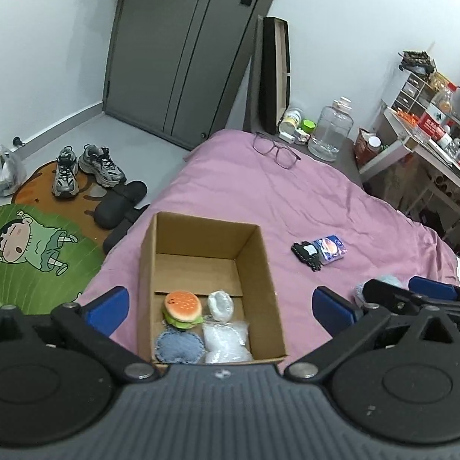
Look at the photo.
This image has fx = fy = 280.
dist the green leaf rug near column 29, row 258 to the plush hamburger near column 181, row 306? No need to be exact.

75 cm

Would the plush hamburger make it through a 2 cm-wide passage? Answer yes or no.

No

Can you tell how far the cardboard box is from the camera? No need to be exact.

45 cm

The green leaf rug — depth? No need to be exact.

80 cm

